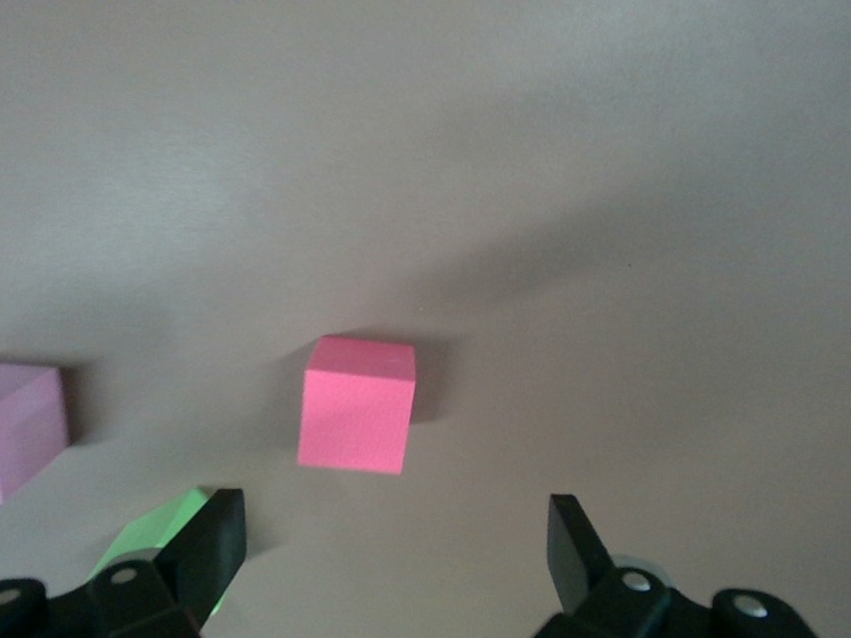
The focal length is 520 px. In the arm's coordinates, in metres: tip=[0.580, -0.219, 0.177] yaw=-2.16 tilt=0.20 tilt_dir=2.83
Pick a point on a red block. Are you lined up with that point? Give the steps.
Red block: pixel (357, 403)
Going straight down, the gripper lands at: (397, 367)
Gap right in the image ≈ -0.023 m
Gap up in the image ≈ -0.016 m
Image right, in the arm's axes = (cos(yaw), sin(yaw)) = (cos(-2.16), sin(-2.16)) = (-0.556, -0.831)
Image up, in the arm's axes = (-sin(yaw), cos(yaw)) = (0.831, -0.556)
Move = gap right · image right + gap up · image up = -0.023 · (-0.556, -0.831) + (-0.016) · (0.831, -0.556) = (-0.001, 0.028) m
Goal = tip + move = (0.580, -0.219) + (-0.001, 0.028) = (0.579, -0.191) m
Length of the move = √((-0.001)² + 0.028²) = 0.028 m
Lined up (within 0.02 m)? 0.028 ≥ 0.02, so no
